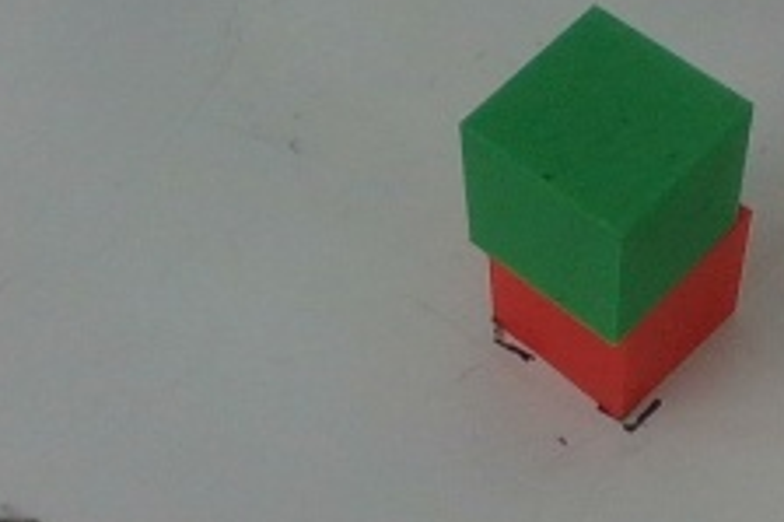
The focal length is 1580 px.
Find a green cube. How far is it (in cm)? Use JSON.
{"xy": [607, 141], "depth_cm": 37.7}
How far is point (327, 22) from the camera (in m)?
0.53
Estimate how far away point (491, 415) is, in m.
0.45
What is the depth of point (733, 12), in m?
0.52
